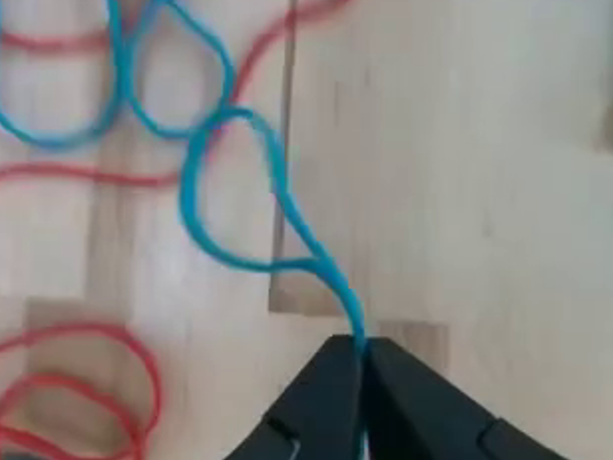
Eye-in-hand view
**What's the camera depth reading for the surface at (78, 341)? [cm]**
around 15.2 cm

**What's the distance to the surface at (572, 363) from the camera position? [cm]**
around 15.3 cm

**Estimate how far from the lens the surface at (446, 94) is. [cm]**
around 15.8 cm

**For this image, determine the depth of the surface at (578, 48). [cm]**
around 15.9 cm

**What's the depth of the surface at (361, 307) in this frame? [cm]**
around 15.3 cm

